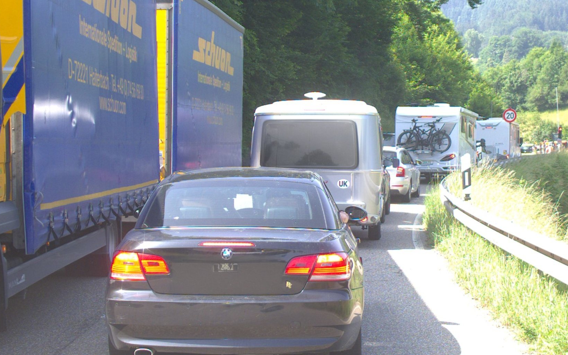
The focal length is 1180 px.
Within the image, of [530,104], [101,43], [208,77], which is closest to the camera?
[101,43]

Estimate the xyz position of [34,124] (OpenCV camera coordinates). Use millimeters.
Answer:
(-2082, -438, 9887)

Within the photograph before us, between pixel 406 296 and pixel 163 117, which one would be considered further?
pixel 163 117

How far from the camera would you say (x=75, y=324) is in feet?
33.5

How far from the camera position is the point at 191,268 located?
23.8ft

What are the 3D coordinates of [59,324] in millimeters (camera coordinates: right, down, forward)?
(-1949, 1273, 10303)

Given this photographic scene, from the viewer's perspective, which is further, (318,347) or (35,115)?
(35,115)

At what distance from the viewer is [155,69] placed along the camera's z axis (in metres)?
15.9

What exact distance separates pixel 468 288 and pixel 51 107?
17.3 ft

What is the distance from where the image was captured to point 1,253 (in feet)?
30.4

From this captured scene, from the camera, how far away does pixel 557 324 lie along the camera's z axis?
8.90 metres

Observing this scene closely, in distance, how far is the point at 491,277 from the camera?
1208 centimetres

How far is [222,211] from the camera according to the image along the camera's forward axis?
833cm

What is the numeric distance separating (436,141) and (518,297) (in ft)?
100

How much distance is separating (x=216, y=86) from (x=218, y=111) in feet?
1.74

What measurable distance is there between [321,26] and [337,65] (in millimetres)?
4305

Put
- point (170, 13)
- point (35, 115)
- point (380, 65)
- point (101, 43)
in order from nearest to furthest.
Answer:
1. point (35, 115)
2. point (101, 43)
3. point (170, 13)
4. point (380, 65)

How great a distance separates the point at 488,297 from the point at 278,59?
34869 millimetres

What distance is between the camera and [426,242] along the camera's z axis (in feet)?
60.6

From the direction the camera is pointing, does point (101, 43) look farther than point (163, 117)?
No

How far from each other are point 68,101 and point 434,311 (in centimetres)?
388

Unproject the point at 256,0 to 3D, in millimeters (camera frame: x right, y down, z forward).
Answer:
(-1134, -7099, 47706)

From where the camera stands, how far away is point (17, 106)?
793 centimetres
